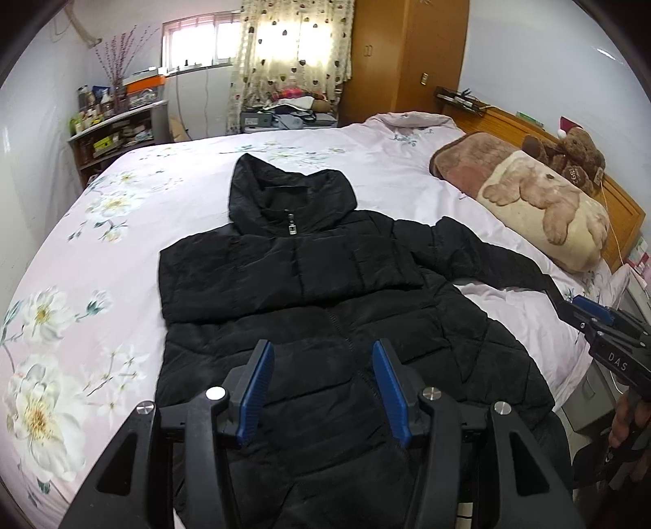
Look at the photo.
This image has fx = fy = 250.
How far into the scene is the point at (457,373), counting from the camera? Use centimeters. about 27.0 cm
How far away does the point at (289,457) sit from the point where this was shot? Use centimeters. about 19.8 cm
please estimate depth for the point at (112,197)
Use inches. about 20.2 in
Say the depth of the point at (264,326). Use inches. about 11.8 in
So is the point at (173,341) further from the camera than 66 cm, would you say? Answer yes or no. no
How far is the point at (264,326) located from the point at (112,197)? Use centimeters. about 65.3 cm
